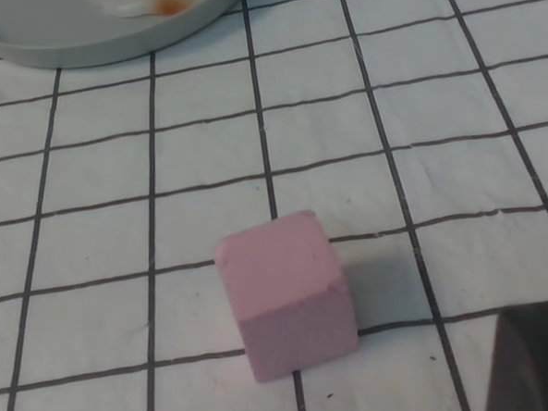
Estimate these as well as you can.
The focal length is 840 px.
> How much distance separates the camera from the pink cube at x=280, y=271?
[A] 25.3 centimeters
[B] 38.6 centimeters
[A]
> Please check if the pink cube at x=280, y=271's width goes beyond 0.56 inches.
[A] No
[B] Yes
[B]
